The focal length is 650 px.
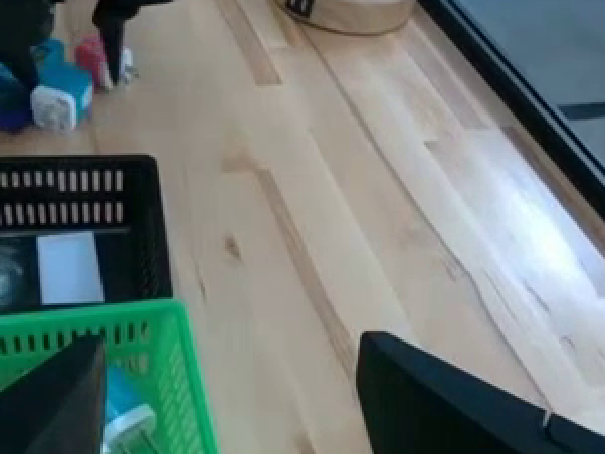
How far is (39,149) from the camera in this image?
0.45 m

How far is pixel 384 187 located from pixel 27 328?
28.7 centimetres

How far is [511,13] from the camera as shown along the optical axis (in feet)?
8.59

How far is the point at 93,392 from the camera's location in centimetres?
8.8

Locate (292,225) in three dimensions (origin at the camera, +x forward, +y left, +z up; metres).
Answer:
(0.451, 0.009, 0.000)

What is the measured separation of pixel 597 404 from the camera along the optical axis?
40.6cm

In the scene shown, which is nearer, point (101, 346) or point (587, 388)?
point (101, 346)

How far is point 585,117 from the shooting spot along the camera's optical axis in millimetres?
2220

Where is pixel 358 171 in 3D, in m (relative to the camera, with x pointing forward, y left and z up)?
(0.504, -0.039, 0.041)

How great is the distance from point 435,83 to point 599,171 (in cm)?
15.3

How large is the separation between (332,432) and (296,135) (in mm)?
244

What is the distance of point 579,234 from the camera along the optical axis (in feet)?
1.66

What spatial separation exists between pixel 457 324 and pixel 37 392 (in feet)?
1.22

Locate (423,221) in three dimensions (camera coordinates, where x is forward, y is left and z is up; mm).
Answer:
(480, -81, 3)

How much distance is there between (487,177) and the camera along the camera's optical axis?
528 mm

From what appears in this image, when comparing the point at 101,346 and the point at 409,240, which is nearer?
the point at 101,346

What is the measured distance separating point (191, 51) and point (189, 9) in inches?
2.74

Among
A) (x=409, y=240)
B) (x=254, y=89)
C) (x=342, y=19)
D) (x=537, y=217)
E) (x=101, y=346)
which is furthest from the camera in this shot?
(x=342, y=19)

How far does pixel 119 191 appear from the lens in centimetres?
39.6

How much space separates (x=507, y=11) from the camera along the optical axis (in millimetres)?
2626

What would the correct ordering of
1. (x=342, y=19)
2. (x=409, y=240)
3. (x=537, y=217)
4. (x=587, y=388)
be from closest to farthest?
(x=587, y=388) < (x=409, y=240) < (x=537, y=217) < (x=342, y=19)

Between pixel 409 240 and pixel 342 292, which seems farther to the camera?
pixel 409 240
